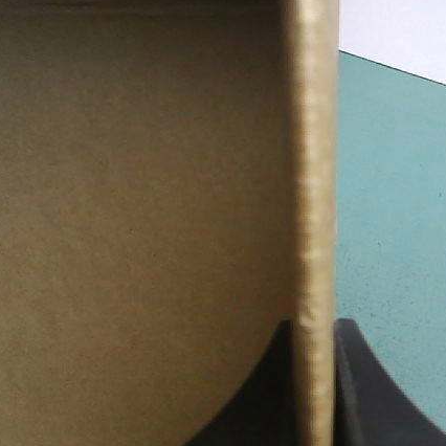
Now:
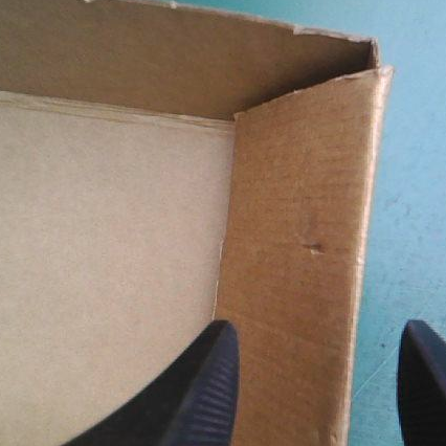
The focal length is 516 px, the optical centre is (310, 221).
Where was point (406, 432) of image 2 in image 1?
on the gripper
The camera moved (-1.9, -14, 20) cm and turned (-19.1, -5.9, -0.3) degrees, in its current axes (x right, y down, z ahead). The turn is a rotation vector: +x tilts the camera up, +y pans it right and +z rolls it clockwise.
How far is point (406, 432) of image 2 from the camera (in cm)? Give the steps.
Match in image 1: it moves with the camera, so can't triangulate
Depth: about 11.2 cm
